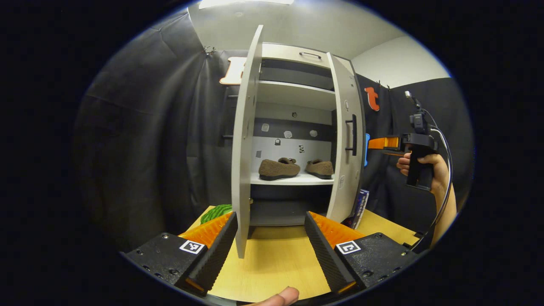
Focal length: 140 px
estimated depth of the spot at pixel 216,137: 772 millimetres
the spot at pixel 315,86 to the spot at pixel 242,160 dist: 752 millimetres
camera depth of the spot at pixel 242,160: 238 millimetres
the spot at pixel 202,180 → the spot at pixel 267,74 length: 801 millimetres
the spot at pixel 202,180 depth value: 746 millimetres
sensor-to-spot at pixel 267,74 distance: 620 millimetres
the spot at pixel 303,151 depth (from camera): 755 millimetres
